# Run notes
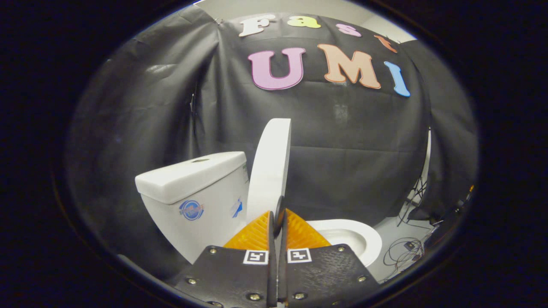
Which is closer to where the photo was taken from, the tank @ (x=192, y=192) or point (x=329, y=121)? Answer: tank @ (x=192, y=192)
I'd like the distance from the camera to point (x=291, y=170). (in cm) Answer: 70.9
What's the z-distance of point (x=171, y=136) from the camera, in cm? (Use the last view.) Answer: 46.5
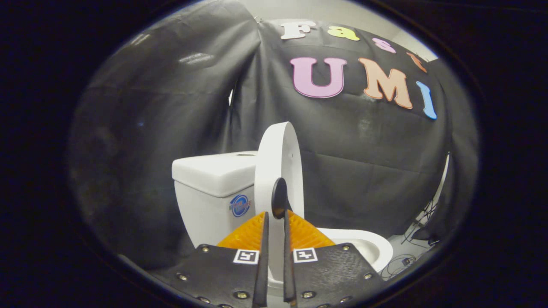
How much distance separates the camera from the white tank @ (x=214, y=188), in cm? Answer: 15.7
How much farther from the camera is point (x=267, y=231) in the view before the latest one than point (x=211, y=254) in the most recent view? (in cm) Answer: 4.3
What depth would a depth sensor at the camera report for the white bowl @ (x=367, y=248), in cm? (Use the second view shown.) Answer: 33.5
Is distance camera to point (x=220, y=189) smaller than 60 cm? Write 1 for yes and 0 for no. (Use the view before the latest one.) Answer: 1
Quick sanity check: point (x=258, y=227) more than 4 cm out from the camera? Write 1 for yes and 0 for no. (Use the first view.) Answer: 1
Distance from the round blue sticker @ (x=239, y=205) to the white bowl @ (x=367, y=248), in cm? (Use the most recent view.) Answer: 51.8
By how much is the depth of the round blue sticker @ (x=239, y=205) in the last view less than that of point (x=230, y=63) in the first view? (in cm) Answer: 44.0
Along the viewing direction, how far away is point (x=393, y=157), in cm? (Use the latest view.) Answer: 55.9
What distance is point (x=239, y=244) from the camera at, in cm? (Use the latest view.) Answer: 8.0
